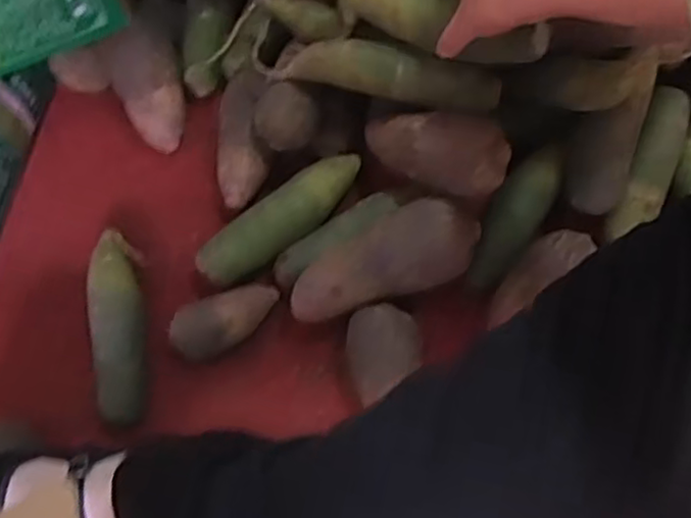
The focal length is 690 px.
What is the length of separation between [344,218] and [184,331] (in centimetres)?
19.7

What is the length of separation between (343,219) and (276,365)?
0.170 m

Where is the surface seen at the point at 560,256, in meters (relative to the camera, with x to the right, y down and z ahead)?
(0.212, -0.003, 0.665)

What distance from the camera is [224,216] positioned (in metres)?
0.803

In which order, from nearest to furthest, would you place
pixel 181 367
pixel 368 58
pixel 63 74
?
pixel 368 58, pixel 181 367, pixel 63 74

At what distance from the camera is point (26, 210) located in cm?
81.0

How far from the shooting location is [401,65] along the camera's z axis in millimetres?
650

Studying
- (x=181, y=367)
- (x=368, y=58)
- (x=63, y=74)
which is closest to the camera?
(x=368, y=58)

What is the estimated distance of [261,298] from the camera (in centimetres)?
71.9

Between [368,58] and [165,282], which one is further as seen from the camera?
[165,282]

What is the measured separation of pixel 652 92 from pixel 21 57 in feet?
2.044

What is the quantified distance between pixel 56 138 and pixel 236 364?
35.1 centimetres

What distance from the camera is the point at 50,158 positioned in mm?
824

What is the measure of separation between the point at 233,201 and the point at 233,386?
0.644 feet

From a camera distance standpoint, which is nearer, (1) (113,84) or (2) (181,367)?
(2) (181,367)

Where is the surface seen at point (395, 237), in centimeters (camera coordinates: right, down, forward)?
(4.8, -2.1, 65.8)

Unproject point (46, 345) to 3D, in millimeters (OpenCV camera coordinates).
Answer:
(-324, 94, 765)

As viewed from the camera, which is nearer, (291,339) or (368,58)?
(368,58)

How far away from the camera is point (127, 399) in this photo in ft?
2.207

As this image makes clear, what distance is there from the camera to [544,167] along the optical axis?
2.315ft

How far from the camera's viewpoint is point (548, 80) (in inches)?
26.90

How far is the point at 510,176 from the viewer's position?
0.715m

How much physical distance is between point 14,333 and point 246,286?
0.858ft
